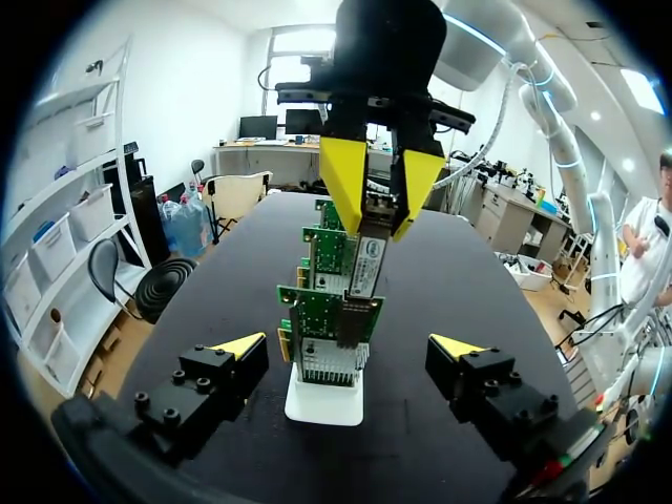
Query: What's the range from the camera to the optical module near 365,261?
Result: 0.111 meters
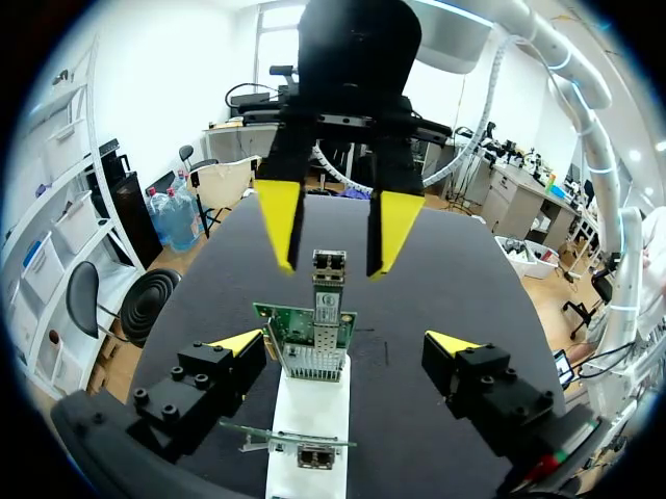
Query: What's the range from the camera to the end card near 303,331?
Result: 0.146 meters
